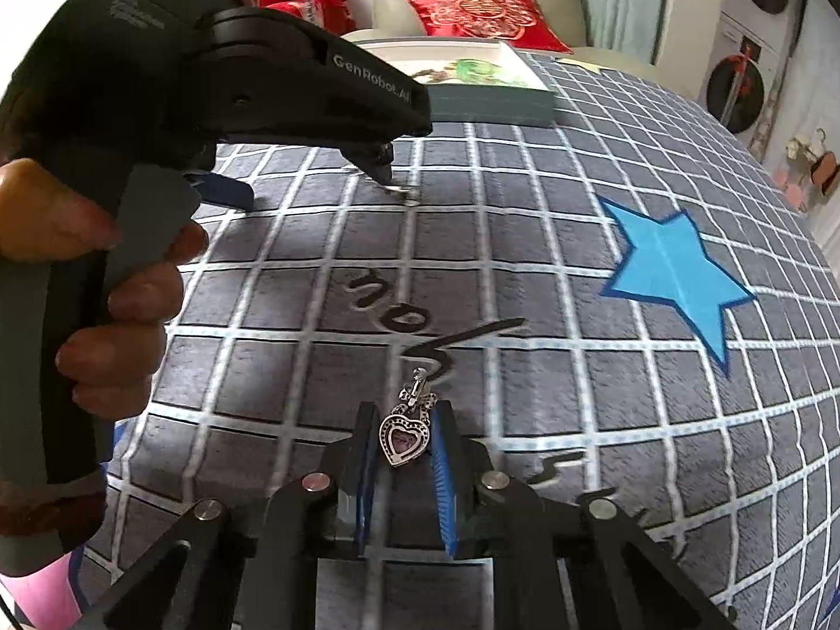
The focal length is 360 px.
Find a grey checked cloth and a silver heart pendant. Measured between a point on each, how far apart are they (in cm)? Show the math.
Grey checked cloth: at (296, 389), depth ≈ 13.9 cm
Silver heart pendant: at (403, 436), depth ≈ 12.4 cm
Gap in the image plane ≈ 4.5 cm
Depth gap = 13.9 − 12.4 = 1.5 cm
Distance = √(gap in the image plane² + depth gap²) = √(4.5² + 1.5²) = 4.7 cm
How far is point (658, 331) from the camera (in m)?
0.143
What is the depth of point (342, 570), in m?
0.101
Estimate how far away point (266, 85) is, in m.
0.070
